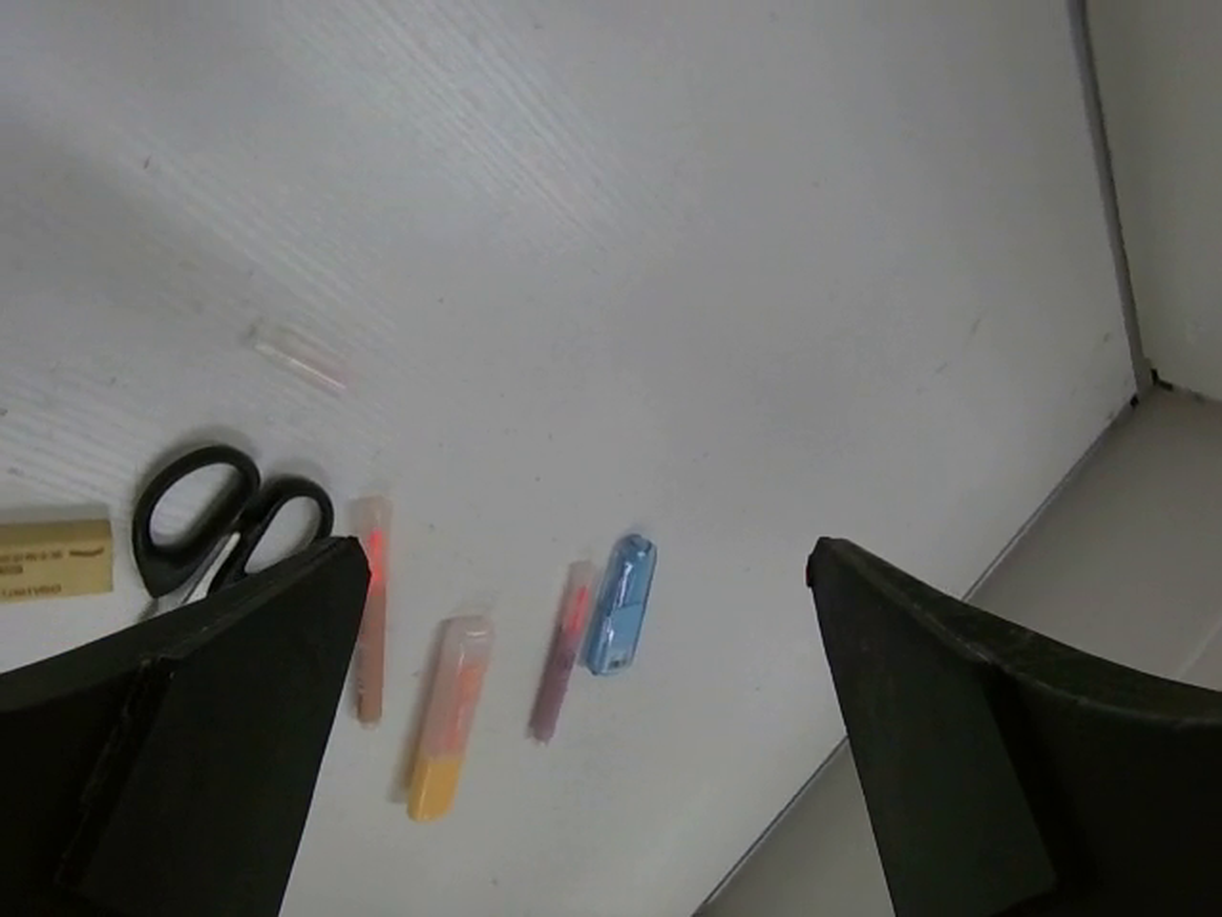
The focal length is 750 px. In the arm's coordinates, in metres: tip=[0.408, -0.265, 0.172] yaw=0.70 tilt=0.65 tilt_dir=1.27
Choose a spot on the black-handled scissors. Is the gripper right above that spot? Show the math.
Black-handled scissors: at (193, 568)
Spot straight below the gripper: (362, 320)
Error right in the picture ~ -0.076 m
Error up in the picture ~ -0.076 m
Picture right, in the arm's axes = (cos(yaw), sin(yaw)) = (cos(0.70), sin(0.70)) = (0.765, 0.644)
Picture up, in the arm's axes = (-sin(yaw), cos(yaw)) = (-0.644, 0.765)
Move = error right * picture right + error up * picture up = -0.076 * (0.765, 0.644) + (-0.076) * (-0.644, 0.765) = (-0.009, -0.107) m
Target = tip + move = (0.408, -0.265) + (-0.009, -0.107) = (0.399, -0.372) m
Length of the move = sqrt((-0.009)**2 + (-0.107)**2) = 0.107 m
Lined up (within 0.02 m)? 0.107 >= 0.02, so no
